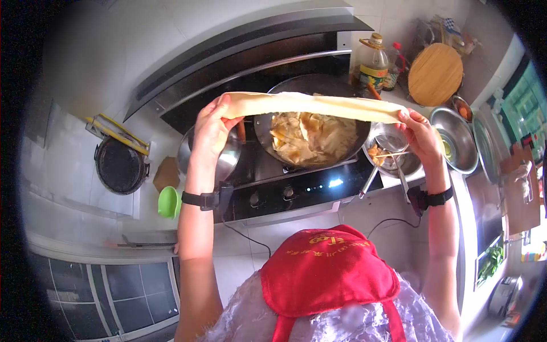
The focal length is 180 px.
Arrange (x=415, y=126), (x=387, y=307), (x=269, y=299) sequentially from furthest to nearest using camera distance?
1. (x=415, y=126)
2. (x=269, y=299)
3. (x=387, y=307)

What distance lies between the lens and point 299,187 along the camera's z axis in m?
0.68

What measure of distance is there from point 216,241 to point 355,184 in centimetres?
112.3

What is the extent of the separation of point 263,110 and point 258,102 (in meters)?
0.02

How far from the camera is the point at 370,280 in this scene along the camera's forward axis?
203mm

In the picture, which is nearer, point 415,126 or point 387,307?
point 387,307

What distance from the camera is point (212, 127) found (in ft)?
0.96

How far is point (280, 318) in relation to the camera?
0.528 ft

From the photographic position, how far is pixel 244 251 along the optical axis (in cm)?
136.3

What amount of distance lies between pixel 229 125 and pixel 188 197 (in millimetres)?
168

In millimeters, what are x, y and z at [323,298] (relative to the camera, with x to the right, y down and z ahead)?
(44, 151, 181)

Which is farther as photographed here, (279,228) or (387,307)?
(279,228)

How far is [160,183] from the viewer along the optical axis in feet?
2.69

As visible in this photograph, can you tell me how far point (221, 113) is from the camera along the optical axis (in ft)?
1.00

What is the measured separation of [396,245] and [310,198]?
147.2 centimetres

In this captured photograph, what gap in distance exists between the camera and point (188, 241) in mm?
288

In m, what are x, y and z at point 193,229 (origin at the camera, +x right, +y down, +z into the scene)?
(-0.184, 0.098, 0.296)

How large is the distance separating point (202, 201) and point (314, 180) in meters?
0.46

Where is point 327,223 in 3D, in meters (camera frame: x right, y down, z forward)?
(0.309, 0.356, 1.359)

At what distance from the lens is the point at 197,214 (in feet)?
1.00

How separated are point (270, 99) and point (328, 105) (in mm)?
110

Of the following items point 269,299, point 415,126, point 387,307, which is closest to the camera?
point 387,307
